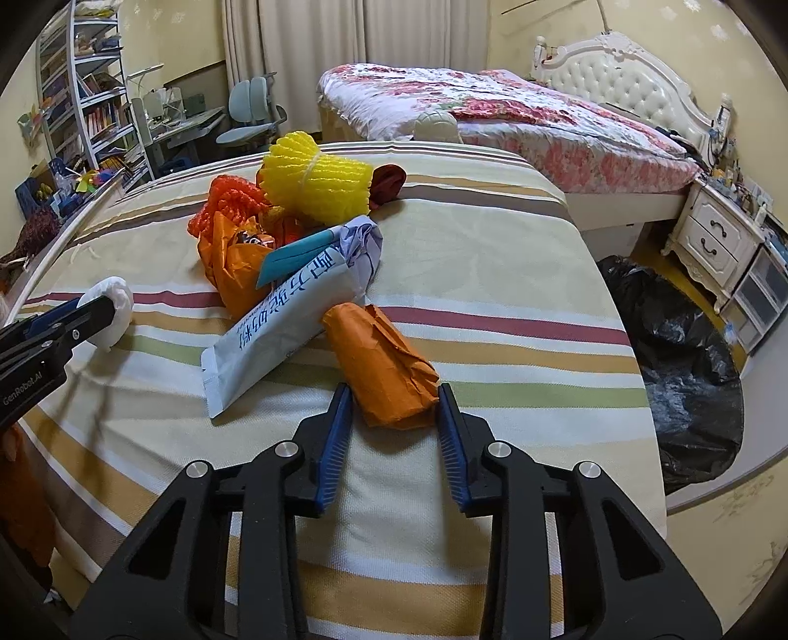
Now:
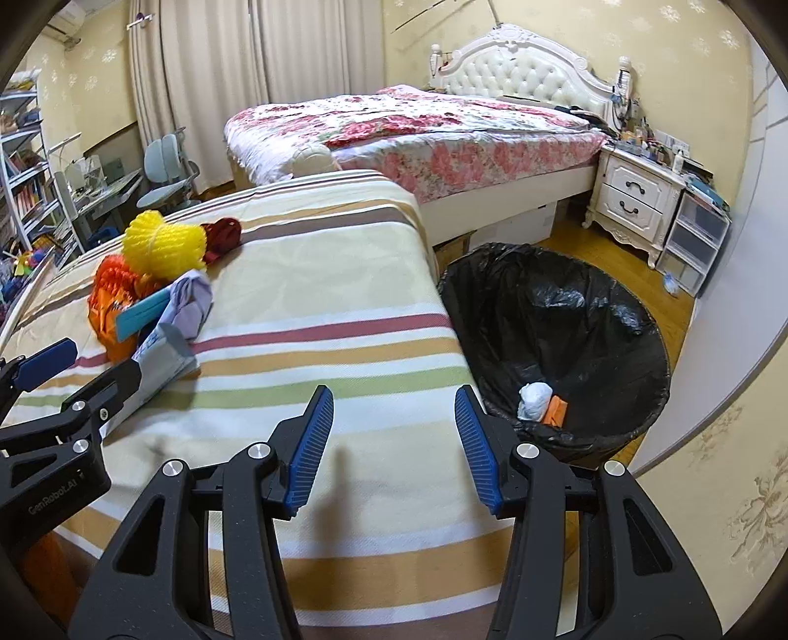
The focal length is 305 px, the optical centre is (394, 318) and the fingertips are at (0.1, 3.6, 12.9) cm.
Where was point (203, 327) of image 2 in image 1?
[372, 290]
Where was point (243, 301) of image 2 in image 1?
[428, 268]
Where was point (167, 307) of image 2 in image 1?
[324, 256]
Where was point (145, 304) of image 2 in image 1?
[303, 245]
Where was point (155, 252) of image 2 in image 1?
[315, 182]
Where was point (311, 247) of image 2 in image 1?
[491, 225]
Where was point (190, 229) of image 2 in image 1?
[366, 166]
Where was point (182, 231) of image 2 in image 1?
[356, 166]
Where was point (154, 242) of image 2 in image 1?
[313, 170]
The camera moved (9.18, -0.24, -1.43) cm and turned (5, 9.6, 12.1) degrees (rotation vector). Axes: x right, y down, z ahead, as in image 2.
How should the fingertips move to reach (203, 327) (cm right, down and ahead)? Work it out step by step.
In image 1: (372, 290)
Lens distortion: too large to triangulate
Estimated depth: about 18.2 cm
Right of the camera: about -13.3 cm
Down from the camera: about 0.7 cm
Offset = (right, down, depth) - fingertips = (-13.3, 0.7, 18.2) - (0.1, 3.6, 12.9) = (-13.4, -2.9, 5.3) cm
Between the fingers? no
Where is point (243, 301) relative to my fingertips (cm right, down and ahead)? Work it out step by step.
In image 1: (428, 268)
Lens distortion: too large to triangulate
Estimated depth: about 20.0 cm
Right of the camera: about -10.9 cm
Down from the camera: about -1.2 cm
Offset = (right, down, depth) - fingertips = (-10.9, -1.2, 20.0) - (0.1, 3.6, 12.9) = (-11.0, -4.8, 7.1) cm
Between the fingers? no
